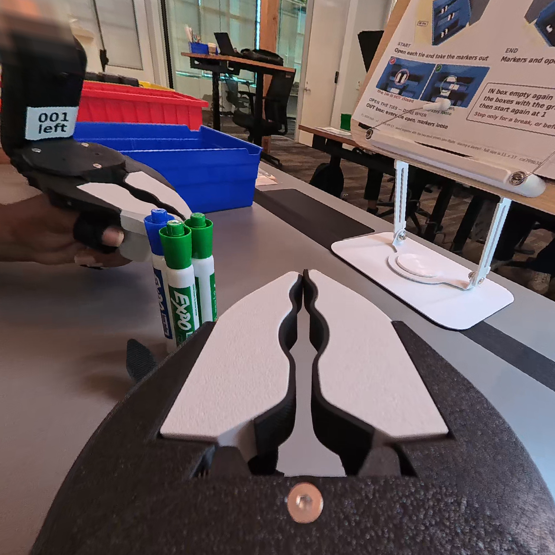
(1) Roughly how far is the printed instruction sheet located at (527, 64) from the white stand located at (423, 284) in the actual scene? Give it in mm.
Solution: 236 mm.
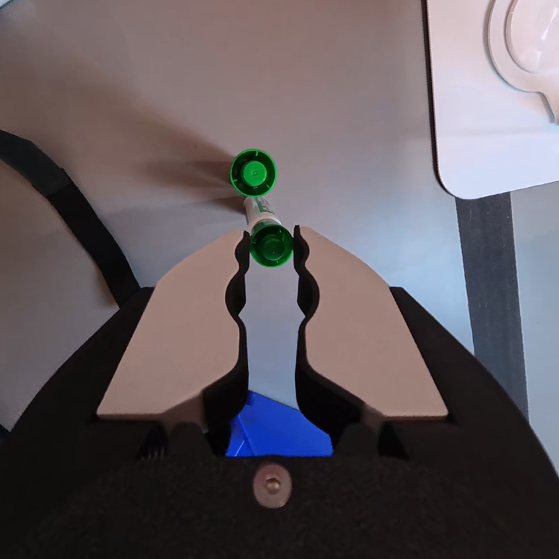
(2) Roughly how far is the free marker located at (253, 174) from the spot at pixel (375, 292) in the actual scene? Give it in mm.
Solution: 63 mm.
